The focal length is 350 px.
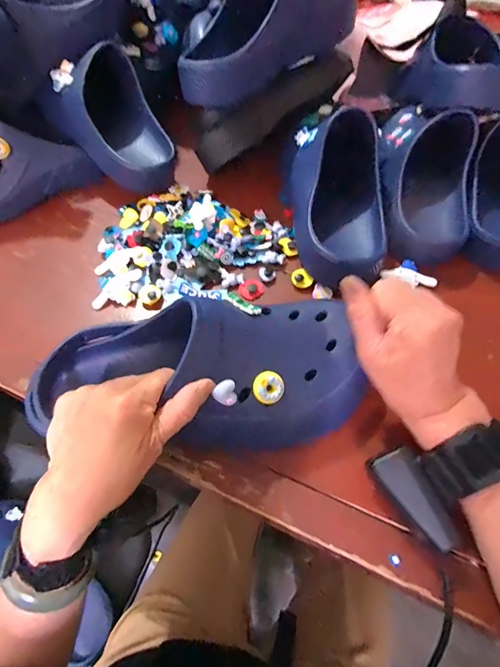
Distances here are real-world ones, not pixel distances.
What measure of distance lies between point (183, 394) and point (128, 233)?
0.272 metres

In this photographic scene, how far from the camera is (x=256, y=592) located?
51.1 cm

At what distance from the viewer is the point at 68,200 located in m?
0.477

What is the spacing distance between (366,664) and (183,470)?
0.375 metres

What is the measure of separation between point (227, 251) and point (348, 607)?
1.638 feet

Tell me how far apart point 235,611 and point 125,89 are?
0.708 meters

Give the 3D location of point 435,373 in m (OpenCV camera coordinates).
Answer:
(0.127, 0.027, 0.237)

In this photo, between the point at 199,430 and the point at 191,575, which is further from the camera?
the point at 191,575

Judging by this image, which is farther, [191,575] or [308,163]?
[191,575]

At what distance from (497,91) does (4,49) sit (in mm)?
554

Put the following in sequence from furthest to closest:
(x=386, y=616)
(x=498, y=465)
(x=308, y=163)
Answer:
1. (x=386, y=616)
2. (x=308, y=163)
3. (x=498, y=465)

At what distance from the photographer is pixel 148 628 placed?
431mm

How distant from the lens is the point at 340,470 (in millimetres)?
291

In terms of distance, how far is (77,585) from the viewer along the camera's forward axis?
269 mm

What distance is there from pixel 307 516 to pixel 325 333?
0.479 ft

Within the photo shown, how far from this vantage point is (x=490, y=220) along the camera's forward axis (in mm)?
403

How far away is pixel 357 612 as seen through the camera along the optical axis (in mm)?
467

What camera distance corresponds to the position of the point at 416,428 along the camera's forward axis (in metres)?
0.258

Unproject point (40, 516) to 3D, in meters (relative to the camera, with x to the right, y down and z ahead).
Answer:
(-0.134, 0.118, 0.224)

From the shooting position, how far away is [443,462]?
0.244 meters

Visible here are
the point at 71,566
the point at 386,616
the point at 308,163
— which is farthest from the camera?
the point at 386,616

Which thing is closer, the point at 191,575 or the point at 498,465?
the point at 498,465

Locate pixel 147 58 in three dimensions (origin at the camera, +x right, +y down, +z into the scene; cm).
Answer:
(-15.6, -41.8, 53.0)
